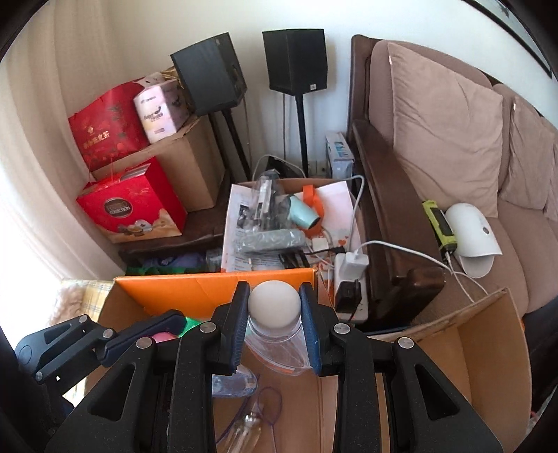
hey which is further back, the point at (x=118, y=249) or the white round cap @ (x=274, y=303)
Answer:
That's the point at (x=118, y=249).
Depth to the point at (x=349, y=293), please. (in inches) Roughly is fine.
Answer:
14 in from the camera.
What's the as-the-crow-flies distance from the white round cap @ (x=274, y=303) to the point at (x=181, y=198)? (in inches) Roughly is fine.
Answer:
About 24 in.
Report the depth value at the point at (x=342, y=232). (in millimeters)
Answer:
Its depth is about 581 mm.
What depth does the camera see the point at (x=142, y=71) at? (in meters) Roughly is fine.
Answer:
0.58 m from the camera.
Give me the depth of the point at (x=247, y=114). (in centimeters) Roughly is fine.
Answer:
76 cm, roughly.
